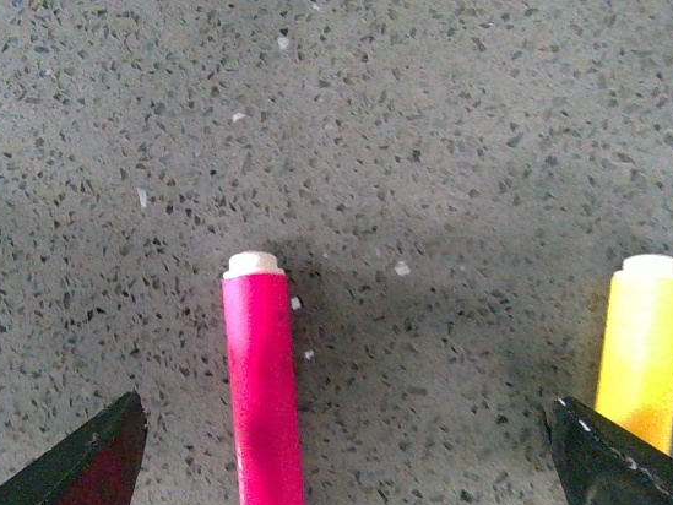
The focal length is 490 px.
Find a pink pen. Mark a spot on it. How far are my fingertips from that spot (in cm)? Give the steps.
Where the fingertips would meet: at (336, 409), depth ≈ 10.0 cm
Pink pen: at (267, 466), depth ≈ 11.2 cm
Ahead = object depth − fingertip depth = 11.2 − 10.0 = 1.2 cm
Right of the fingertips ≈ -1.5 cm
Down from the fingertips ≈ 1.6 cm
Distance = √(ahead² + right² + down²) = √(1.2² + (-1.5)² + 1.6²) = 2.5 cm
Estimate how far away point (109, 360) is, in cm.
12.7
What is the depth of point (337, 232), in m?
0.12
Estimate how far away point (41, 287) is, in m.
0.13
